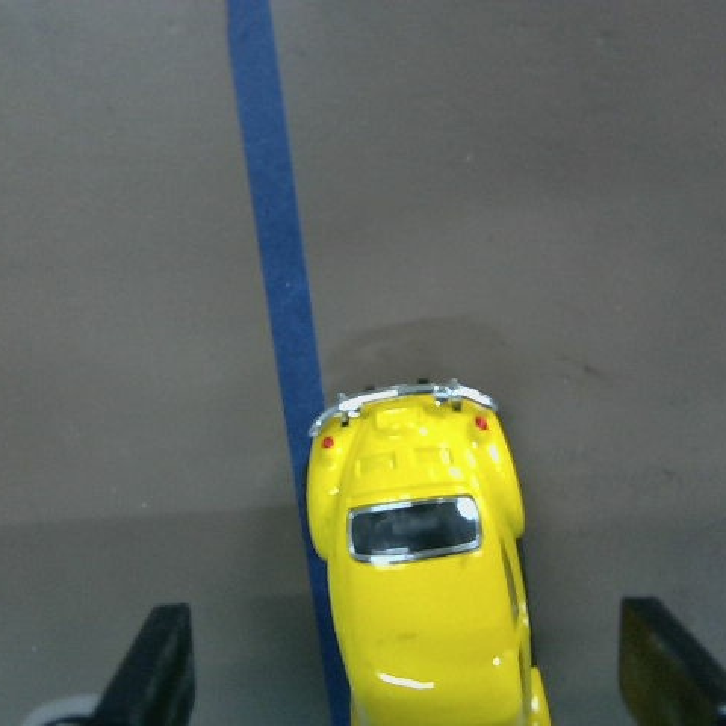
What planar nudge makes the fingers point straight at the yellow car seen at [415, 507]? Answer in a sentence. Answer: I'd say 1 millimeter to the right and 33 millimeters up.
